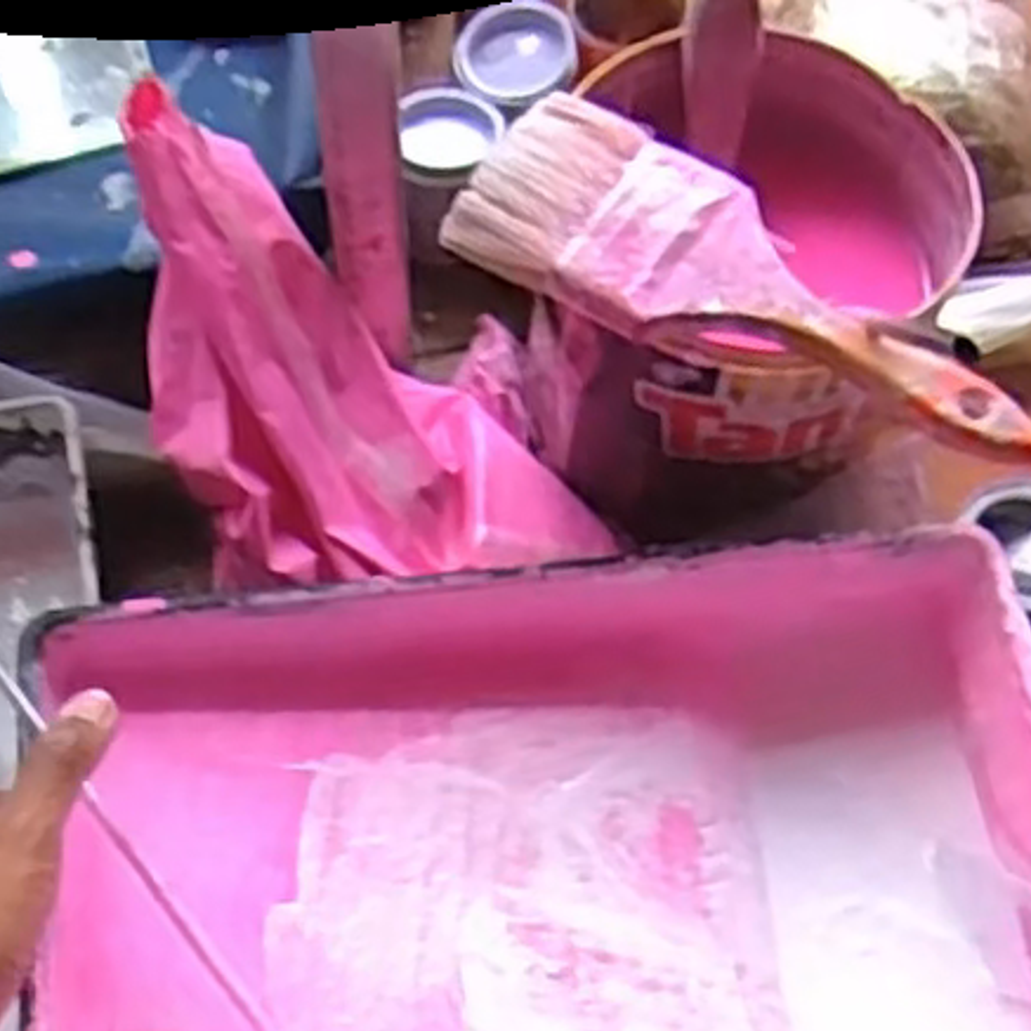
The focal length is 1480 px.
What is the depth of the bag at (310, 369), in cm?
58.4
